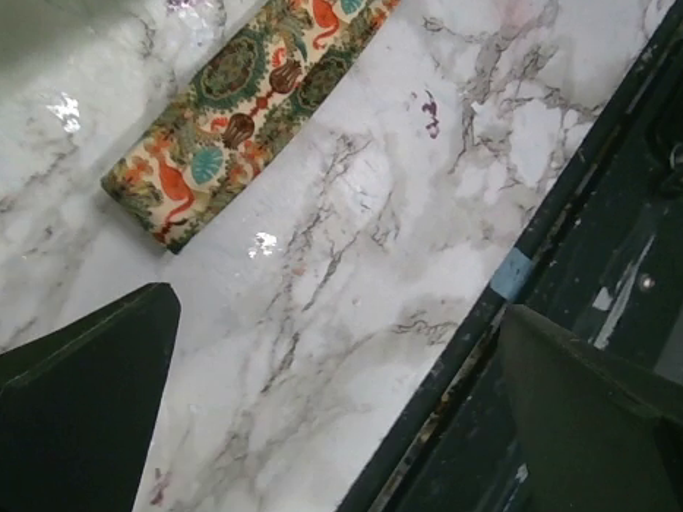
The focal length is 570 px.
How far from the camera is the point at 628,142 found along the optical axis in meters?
0.39

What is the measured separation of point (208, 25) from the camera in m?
0.24

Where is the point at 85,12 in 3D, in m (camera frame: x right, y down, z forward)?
(-0.099, -0.094, 0.220)

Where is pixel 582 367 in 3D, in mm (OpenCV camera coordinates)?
(43, 20, 100)

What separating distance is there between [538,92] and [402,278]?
154mm

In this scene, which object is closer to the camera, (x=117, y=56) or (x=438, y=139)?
(x=117, y=56)

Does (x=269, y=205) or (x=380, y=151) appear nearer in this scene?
(x=269, y=205)

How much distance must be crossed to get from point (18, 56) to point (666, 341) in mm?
420

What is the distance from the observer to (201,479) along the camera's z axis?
23.8 centimetres

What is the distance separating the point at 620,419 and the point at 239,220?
0.620 feet

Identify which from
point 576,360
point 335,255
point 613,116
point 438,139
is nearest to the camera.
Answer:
point 576,360

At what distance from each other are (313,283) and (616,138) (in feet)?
0.84

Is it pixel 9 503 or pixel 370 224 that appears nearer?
pixel 9 503

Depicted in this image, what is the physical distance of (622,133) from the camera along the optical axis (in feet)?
1.29

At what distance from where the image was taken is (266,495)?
9.92 inches

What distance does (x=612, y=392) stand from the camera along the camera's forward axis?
90mm

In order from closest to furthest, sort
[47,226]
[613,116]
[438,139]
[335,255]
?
[47,226] < [335,255] < [438,139] < [613,116]

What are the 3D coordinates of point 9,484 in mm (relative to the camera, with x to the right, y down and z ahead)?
(-47, 33, 82)

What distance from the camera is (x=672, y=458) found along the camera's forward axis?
2.89 inches

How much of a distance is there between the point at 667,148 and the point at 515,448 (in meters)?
0.24

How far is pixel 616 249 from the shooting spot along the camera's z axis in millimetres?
381

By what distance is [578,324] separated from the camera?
1.177 ft

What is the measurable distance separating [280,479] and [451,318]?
0.392 ft
